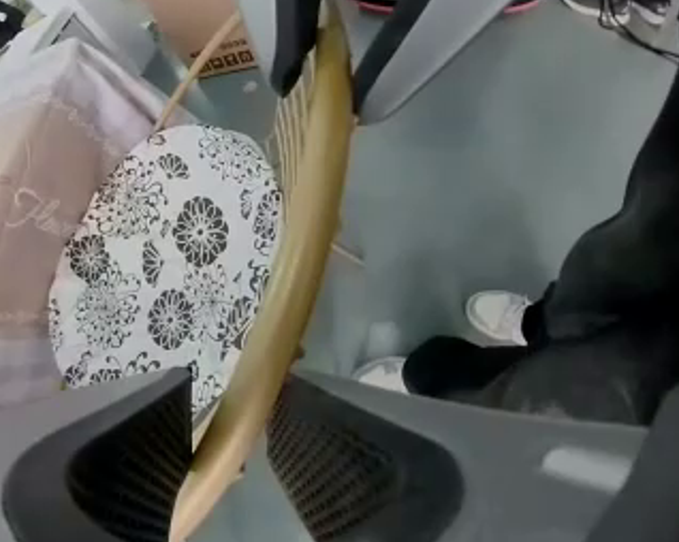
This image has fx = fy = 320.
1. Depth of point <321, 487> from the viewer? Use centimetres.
8.2 cm
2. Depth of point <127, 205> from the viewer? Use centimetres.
36.6 cm
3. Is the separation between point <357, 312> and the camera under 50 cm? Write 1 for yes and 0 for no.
0
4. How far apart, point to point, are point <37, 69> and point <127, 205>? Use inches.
11.5 in
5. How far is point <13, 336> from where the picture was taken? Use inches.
11.6 in
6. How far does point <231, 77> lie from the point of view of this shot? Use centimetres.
106.5 cm
